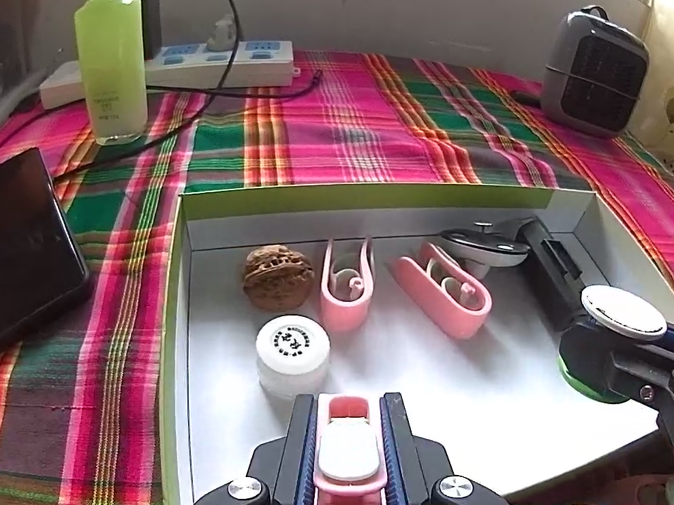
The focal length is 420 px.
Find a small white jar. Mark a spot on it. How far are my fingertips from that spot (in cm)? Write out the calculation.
Where the fingertips would meet: at (346, 409), depth ≈ 13.1 cm
Small white jar: at (292, 352), depth ≈ 14.8 cm
Forward = object depth - fingertip depth = 14.8 - 13.1 = 1.7 cm
Right of the fingertips ≈ -1.9 cm
Down from the fingertips ≈ -1.6 cm
Total distance = sqrt(forward^2 + right^2 + down^2) = sqrt(1.7^2 + (-1.9)^2 + (-1.6)^2) = 3.0 cm
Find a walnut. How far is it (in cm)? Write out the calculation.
Position in the image: (277, 277)
Edges: (242, 279), (313, 279)
Size in pixels = 313 - 242 = 71 px
True size ≈ 2.9 cm
Depth = focal length * true size / size in pixels = 420 * 2.9 / 71 = 17.2 cm
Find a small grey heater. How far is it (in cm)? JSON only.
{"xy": [596, 71], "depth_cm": 33.3}
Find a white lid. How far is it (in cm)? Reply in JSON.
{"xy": [622, 313], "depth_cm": 11.8}
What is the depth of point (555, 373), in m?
0.178
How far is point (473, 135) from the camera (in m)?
0.323
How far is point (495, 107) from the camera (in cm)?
38.7
